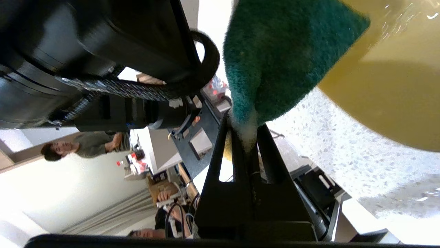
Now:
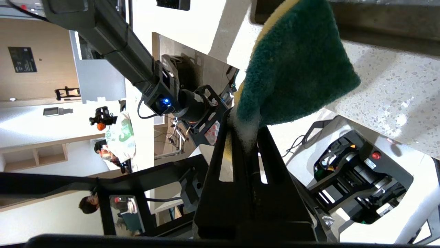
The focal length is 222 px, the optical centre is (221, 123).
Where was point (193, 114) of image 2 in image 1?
[171, 124]
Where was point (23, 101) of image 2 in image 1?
out of view
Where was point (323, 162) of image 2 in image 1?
hidden
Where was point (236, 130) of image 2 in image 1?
on the gripper
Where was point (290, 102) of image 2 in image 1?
on the gripper
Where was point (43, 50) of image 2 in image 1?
out of view
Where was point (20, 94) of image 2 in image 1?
out of view
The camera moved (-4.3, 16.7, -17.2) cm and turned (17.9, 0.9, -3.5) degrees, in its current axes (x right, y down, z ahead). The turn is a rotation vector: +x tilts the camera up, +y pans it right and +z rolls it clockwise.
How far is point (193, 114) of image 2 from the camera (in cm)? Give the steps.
In image 1: (171, 124)
Lens distortion: small
Corrected for the turn = (171, 124) rotated by (-17.9, -0.9, 3.5) degrees = (163, 192)
Parallax in y = 192 - 114 = 78 px
Pixels from centre = 192 - 123 = 69 px
Depth = (focal length * move down - pixels from centre * move ahead) / parallax = (222 * 16.7 - 69 * (-17.2)) / 78 = (3707.4 - (-1186.8)) / 78 = 4894.2 / 78 = 62.7 cm
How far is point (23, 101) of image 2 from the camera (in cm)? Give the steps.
In image 1: out of view, so can't triangulate
Estimated depth: about 276.3 cm
